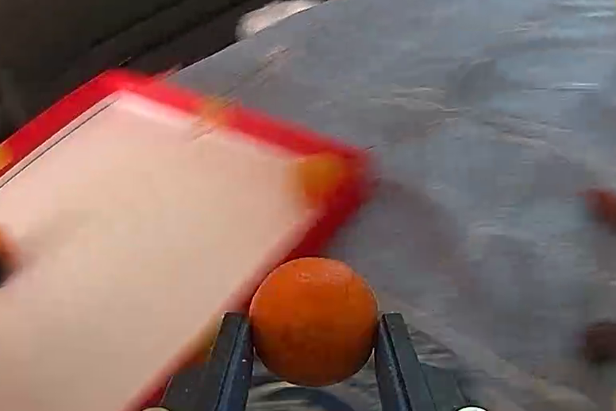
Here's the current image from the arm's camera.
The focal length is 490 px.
1. Width across the small round orange fruit near (311, 313), please. In centimeters, please.
3.0 centimetres
